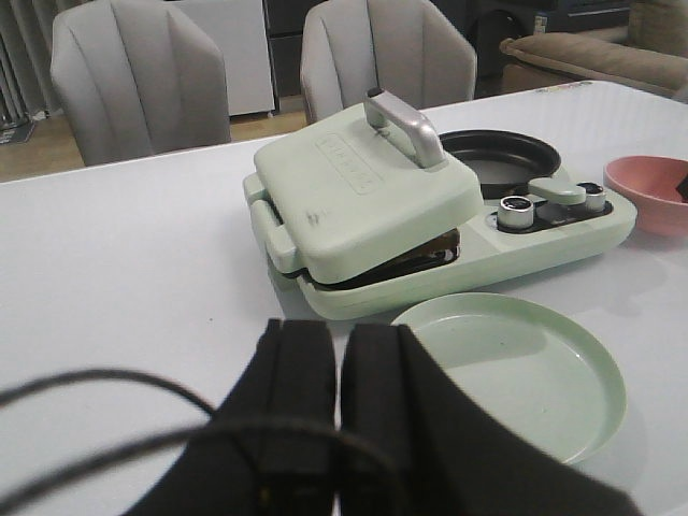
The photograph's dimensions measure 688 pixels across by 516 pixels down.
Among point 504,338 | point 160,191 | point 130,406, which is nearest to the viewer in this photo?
point 130,406

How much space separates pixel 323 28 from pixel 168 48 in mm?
554

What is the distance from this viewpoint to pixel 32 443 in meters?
0.40

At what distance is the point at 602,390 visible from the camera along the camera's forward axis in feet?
1.30

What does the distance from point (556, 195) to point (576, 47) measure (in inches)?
57.07

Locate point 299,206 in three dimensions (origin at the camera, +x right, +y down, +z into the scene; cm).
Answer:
(-4.2, -2.5, 48.7)

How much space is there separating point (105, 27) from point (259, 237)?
1346mm

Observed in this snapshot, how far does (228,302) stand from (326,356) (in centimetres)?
45.1

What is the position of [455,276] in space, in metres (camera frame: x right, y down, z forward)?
(0.099, 0.038, 0.474)

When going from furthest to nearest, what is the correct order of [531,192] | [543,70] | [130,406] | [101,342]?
[543,70], [531,192], [101,342], [130,406]

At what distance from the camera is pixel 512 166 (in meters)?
0.65

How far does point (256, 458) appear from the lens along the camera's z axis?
73mm

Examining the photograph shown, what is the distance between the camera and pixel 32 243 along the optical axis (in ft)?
2.16

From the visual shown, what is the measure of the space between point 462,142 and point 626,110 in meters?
0.46

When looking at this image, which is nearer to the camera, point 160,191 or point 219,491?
point 219,491

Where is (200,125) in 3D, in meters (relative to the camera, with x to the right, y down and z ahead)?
(-0.472, -0.356, 1.727)

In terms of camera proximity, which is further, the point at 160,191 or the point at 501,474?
the point at 160,191

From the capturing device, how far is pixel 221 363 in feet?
1.51

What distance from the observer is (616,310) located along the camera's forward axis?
1.617 ft

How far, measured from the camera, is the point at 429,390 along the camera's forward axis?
0.09m

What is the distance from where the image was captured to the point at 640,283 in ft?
1.72

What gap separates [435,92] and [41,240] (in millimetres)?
1087

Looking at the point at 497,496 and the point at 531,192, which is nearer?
the point at 497,496
